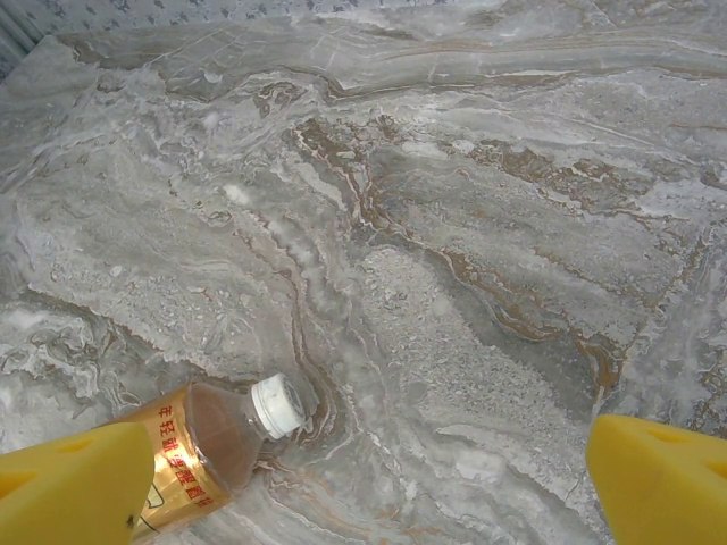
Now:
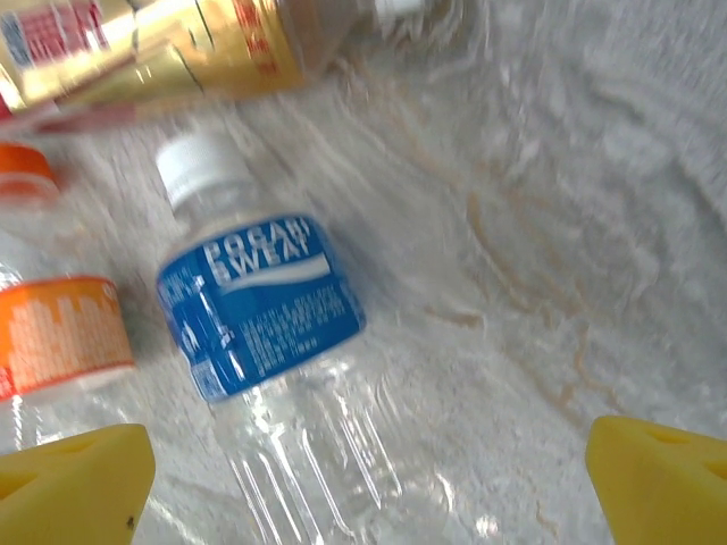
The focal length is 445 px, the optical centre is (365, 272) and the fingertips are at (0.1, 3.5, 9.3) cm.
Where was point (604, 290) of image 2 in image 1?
out of view
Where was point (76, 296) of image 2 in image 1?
out of view
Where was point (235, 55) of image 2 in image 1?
[180, 501]
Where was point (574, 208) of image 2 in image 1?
[460, 527]
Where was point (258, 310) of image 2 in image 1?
out of view
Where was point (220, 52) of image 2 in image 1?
[170, 504]
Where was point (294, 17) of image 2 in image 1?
[217, 465]
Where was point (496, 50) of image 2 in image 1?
[365, 426]
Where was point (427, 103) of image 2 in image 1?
[330, 477]
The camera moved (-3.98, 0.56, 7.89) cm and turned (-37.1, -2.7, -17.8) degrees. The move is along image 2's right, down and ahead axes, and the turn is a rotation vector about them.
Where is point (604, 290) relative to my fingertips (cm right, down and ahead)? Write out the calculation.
Same point in image 1: out of view, so can't triangulate
Estimated depth: about 16.8 cm
Right of the camera = (x - centre x) * depth / focal length = (604 - 365) * 16.8 / 445 = 9.0 cm
Down from the camera = (y - centre y) * depth / focal length = (290 - 272) * 16.8 / 445 = 0.7 cm
From the fingertips = (right, down, depth) - fingertips = (9.0, 0.7, 16.8) - (0.1, 3.5, 9.3) = (8.9, -2.8, 7.5) cm
Would the fingertips close on that exact spot? no
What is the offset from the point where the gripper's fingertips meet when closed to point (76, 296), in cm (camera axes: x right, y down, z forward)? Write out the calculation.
Same point in image 1: out of view, so can't triangulate
Estimated depth: about 17.8 cm
Right of the camera = (x - centre x) * depth / focal length = (76 - 365) * 17.8 / 445 = -11.6 cm
Down from the camera = (y - centre y) * depth / focal length = (296 - 272) * 17.8 / 445 = 1.0 cm
From the fingertips = (right, down, depth) - fingertips = (-11.6, 1.0, 17.8) - (0.1, 3.5, 9.3) = (-11.7, -2.5, 8.5) cm
Would the fingertips close on that exact spot? no
